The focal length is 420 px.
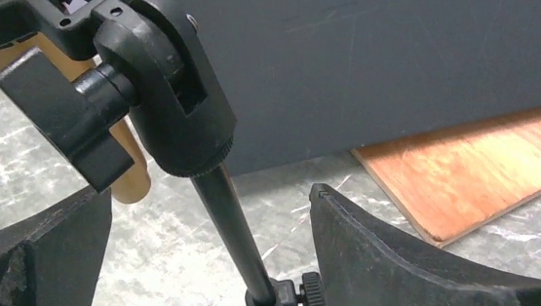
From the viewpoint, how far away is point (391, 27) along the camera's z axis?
1.140 ft

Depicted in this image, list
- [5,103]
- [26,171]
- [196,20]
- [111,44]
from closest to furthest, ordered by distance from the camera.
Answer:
[111,44], [196,20], [26,171], [5,103]

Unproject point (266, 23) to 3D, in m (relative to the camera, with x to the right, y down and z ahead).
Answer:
(-0.004, -0.102, 0.333)

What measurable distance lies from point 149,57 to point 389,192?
13.54 inches

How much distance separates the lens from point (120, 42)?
72 millimetres

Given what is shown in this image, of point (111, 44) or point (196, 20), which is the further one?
point (196, 20)

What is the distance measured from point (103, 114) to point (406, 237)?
7.2 centimetres

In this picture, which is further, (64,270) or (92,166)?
(64,270)

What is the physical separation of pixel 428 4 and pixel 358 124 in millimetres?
110

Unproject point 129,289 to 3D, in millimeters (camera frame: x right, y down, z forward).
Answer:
(-128, 123, 372)

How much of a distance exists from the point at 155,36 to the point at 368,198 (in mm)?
346

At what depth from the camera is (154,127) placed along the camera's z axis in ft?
0.27

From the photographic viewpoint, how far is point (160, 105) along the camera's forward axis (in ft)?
0.26

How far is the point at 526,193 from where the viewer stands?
0.37 metres

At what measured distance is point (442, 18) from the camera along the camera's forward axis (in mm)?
349

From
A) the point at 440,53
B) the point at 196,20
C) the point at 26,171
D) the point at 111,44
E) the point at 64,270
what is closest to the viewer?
the point at 111,44

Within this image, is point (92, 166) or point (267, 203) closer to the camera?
point (92, 166)

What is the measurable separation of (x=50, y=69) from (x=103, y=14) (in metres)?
0.01

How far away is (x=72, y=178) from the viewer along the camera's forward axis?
0.46 metres

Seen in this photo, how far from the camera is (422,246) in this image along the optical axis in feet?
0.31

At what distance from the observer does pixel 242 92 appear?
0.36 meters

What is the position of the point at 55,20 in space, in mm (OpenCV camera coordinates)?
(-44, -27, 81)

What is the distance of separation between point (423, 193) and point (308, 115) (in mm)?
119
